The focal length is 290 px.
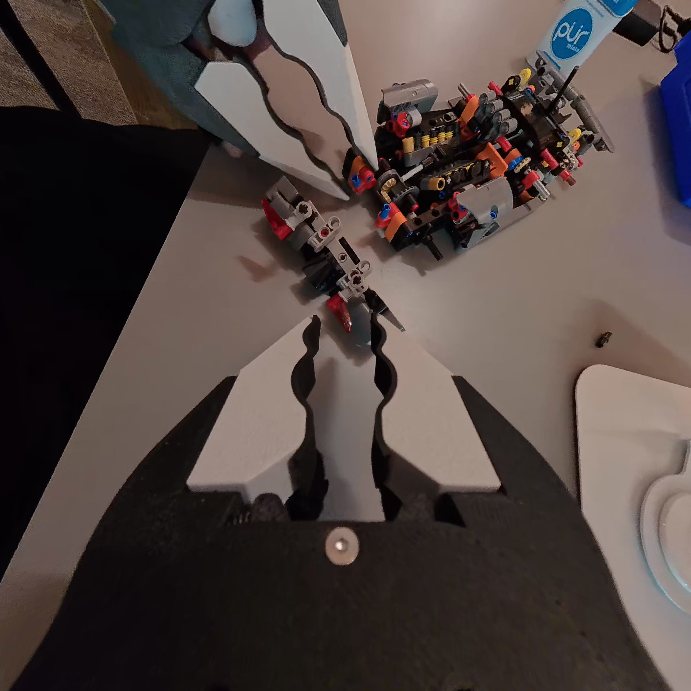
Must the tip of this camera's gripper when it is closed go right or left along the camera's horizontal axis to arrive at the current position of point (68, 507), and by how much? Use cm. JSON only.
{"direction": "left", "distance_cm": 13.2}

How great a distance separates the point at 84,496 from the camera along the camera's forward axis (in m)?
0.140

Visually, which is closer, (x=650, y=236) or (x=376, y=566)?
(x=376, y=566)

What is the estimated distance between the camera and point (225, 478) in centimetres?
6.4

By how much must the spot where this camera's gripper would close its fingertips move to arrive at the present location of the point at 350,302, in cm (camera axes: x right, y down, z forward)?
(0.3, -1.2, 2.9)

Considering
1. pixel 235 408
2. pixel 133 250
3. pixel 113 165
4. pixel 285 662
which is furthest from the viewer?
pixel 113 165

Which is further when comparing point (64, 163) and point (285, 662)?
point (64, 163)

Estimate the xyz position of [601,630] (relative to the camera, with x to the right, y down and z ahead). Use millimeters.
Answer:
(38, 43, 43)

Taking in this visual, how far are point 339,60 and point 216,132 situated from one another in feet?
0.247

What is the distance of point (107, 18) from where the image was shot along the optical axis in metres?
0.399

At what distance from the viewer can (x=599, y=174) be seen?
0.949 ft

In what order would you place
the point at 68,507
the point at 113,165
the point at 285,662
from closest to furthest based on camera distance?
the point at 285,662, the point at 68,507, the point at 113,165

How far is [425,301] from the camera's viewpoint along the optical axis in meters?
0.210

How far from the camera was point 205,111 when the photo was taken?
154 mm

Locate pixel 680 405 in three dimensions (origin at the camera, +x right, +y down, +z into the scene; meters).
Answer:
(0.268, 0.048, 0.232)

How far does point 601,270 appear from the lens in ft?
0.841

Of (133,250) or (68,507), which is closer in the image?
(68,507)

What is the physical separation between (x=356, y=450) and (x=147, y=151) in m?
0.256

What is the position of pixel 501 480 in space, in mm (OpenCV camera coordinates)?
(34, 30, 64)

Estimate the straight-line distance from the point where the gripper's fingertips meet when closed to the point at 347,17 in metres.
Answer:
0.310

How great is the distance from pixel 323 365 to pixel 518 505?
134mm

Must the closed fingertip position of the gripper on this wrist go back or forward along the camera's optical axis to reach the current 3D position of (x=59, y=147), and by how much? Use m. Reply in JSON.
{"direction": "forward", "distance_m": 0.065}

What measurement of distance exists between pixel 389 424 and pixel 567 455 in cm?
19.9

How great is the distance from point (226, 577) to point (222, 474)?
22 millimetres

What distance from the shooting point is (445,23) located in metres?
0.298

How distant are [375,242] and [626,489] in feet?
0.813

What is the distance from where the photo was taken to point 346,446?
0.173 m
